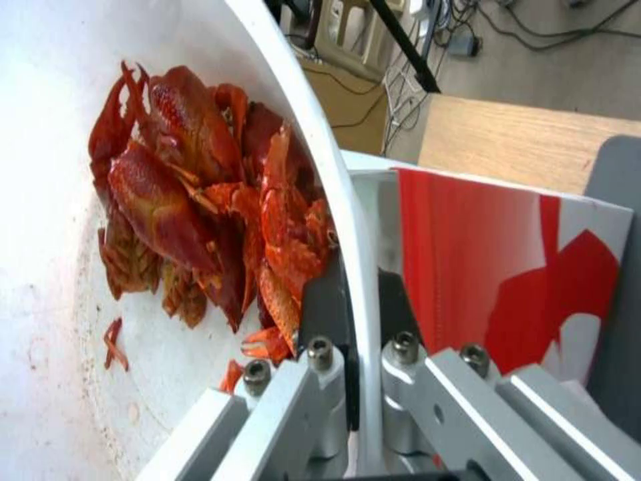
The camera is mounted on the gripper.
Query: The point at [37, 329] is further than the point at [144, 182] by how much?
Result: 4.7 cm
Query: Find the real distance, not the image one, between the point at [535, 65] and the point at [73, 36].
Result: 144.9 cm
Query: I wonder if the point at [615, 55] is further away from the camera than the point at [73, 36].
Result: yes
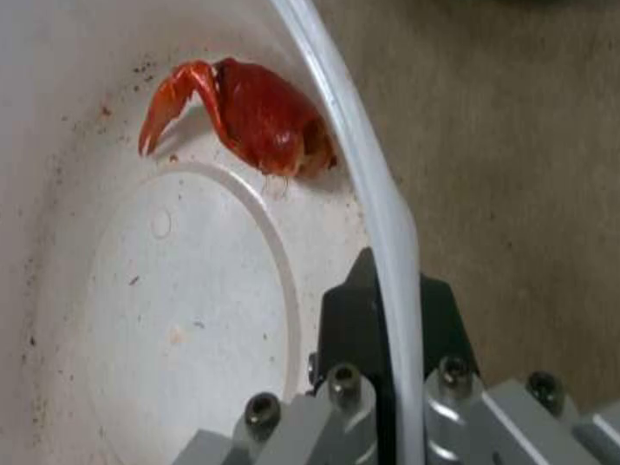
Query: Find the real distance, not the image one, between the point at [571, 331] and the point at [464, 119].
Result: 32.0 cm
